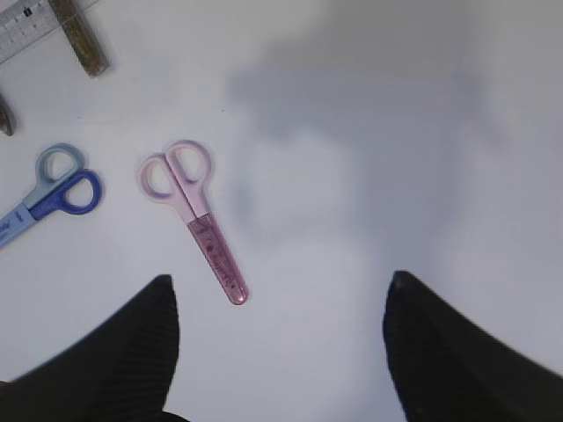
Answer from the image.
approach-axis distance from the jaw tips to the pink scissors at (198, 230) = 6.7 inches
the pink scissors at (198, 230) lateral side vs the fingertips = Left
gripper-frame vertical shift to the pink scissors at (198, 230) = 3.0 inches down
